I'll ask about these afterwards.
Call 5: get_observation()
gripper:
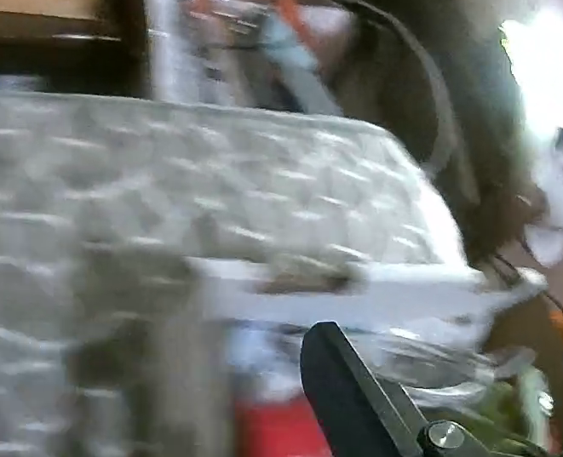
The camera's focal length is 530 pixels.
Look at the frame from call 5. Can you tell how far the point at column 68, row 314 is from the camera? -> 9 inches from the camera.
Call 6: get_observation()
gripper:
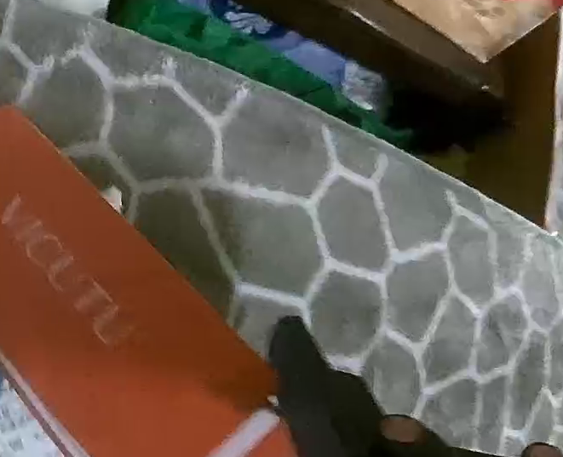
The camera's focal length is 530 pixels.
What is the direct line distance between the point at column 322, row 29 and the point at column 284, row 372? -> Straight line: 17 inches.
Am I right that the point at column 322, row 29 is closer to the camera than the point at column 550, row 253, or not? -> no
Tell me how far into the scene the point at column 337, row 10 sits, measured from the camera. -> Looks like 18 inches.
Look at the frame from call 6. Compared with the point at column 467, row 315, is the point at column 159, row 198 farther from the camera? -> no
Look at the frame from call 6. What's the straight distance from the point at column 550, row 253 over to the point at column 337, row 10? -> Just about 13 inches.
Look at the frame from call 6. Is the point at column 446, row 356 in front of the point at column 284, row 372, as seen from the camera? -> no
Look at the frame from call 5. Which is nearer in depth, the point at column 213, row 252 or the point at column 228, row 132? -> Looks like the point at column 213, row 252.
